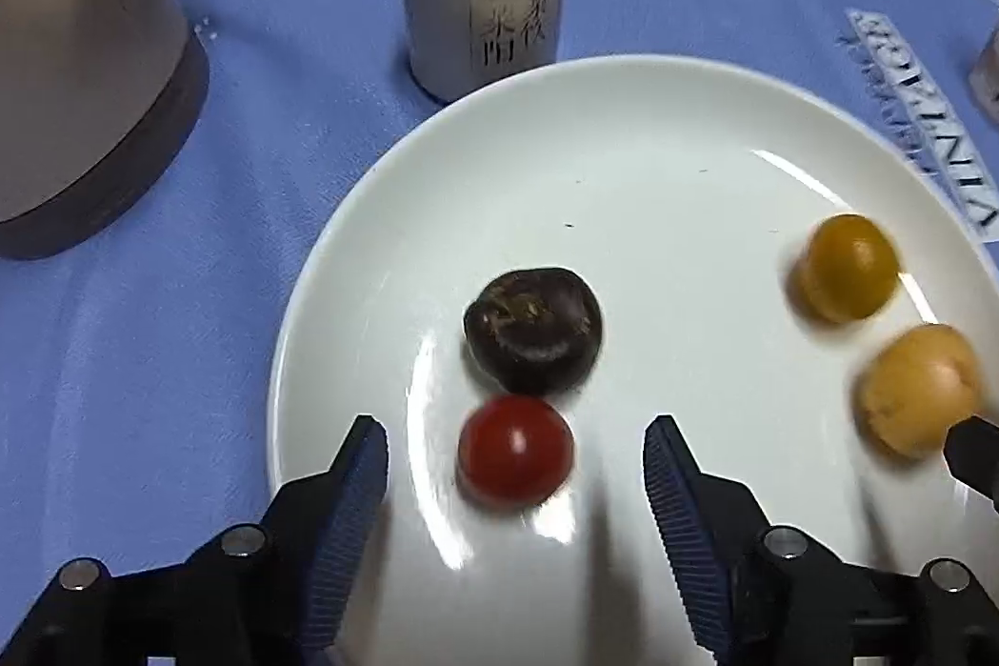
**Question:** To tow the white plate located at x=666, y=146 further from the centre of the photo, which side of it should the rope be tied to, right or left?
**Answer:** right

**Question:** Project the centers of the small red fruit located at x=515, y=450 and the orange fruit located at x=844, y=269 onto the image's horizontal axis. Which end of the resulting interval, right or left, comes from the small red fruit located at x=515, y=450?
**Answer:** left

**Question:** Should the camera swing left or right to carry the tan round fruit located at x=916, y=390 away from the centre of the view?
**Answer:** left

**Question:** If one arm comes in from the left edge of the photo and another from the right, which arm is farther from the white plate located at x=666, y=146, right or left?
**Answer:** left

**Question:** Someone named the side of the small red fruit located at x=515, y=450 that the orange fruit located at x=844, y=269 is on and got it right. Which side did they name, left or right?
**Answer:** right

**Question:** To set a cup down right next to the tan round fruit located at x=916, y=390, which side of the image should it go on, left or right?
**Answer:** right

